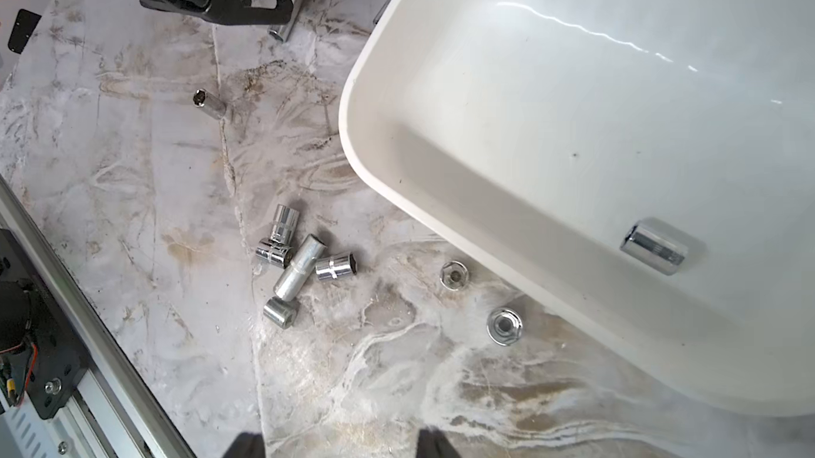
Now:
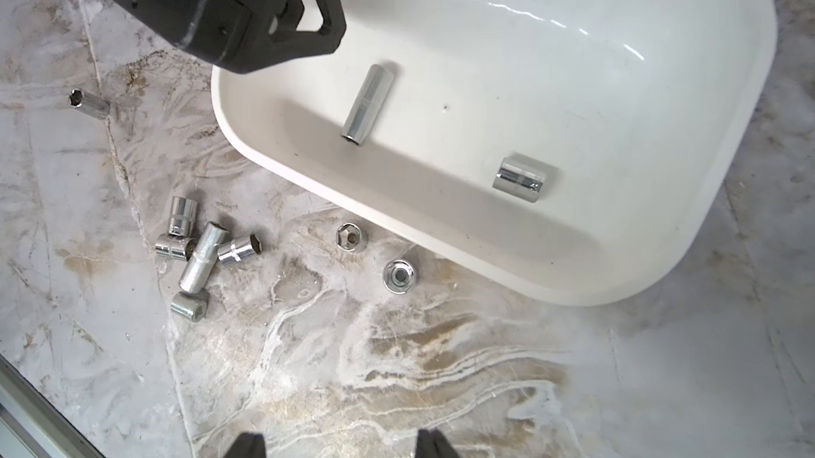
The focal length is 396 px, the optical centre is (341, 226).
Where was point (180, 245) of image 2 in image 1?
[279, 253]
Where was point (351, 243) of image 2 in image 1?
[453, 281]
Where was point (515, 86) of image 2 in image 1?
[661, 142]
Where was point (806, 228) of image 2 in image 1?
out of view
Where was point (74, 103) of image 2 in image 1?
[197, 101]
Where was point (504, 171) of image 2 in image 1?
[638, 236]
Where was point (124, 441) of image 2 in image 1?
[203, 427]
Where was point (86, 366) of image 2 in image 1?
[176, 349]
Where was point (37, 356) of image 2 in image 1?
[133, 330]
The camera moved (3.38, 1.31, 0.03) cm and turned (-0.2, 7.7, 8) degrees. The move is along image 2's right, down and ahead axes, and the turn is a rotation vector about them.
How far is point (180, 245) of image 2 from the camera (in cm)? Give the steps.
Match in image 1: (279, 253)
Lens distortion: small
Corrected for the turn = (279, 253) rotated by (0.2, -7.7, -8) degrees = (228, 265)
Parallax in x = 228 − 180 = 48 px
Pixels from centre = 228 − 341 = -113 px
Depth = (focal length × move right − pixels from centre × move ahead) / parallax = (396 × 3.38 − (-113) × 0.03) / 48 = (1338.48 − (-3.39)) / 48 = 1341.87 / 48 = 28.0 cm
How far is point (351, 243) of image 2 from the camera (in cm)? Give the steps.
Match in image 1: (453, 281)
Lens distortion: small
Corrected for the turn = (453, 281) rotated by (0.2, -7.7, -8) degrees = (404, 266)
Parallax in x = 404 − 351 = 53 px
Pixels from centre = 404 − 341 = 63 px
Depth = (focal length × move right − pixels from centre × move ahead) / parallax = (396 × 3.38 − 63 × 0.03) / 53 = (1338.48 − 1.89) / 53 = 1336.59 / 53 = 25.2 cm
